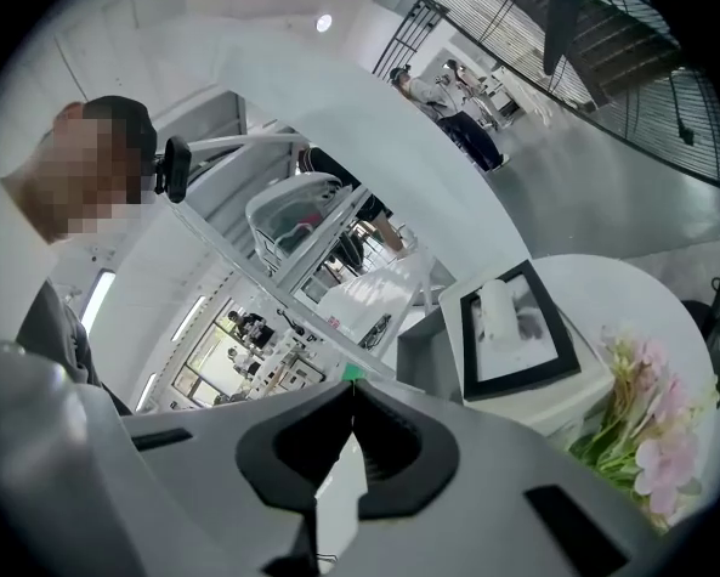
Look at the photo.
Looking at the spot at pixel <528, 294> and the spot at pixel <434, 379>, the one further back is the spot at pixel <434, 379>.
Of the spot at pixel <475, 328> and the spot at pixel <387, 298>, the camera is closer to the spot at pixel <475, 328>.
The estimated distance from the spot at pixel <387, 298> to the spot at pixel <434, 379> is 56.8 centimeters.
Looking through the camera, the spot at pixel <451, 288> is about 31.4 centimeters away.
